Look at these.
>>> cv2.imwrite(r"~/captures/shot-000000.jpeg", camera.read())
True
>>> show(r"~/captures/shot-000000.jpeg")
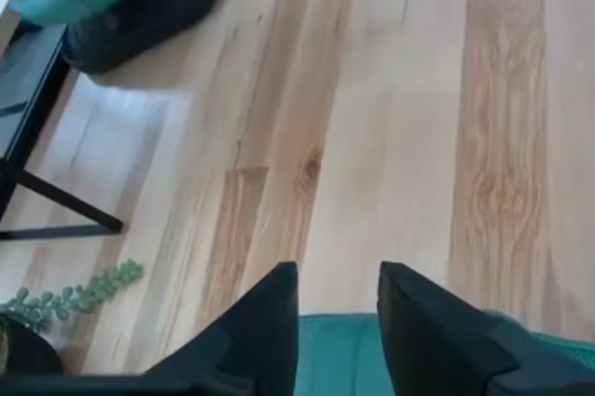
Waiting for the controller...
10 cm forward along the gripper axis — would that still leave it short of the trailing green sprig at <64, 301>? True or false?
True

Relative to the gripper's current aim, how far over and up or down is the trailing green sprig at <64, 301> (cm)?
left 19.3 / down 14.6

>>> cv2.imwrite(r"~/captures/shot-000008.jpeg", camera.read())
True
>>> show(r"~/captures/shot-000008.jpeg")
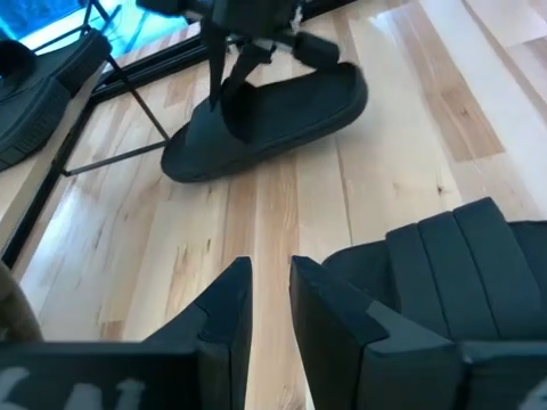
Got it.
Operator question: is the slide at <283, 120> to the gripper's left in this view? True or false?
False

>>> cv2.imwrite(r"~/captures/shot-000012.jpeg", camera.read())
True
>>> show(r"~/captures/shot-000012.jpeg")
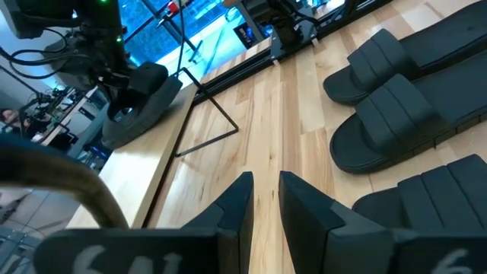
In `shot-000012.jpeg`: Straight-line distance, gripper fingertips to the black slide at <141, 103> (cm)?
38.2

